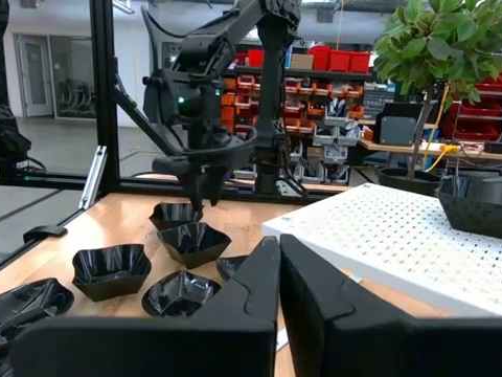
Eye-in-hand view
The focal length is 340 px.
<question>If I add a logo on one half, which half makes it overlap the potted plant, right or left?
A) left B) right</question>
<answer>B)</answer>
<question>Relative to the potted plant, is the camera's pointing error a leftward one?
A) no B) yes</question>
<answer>B)</answer>
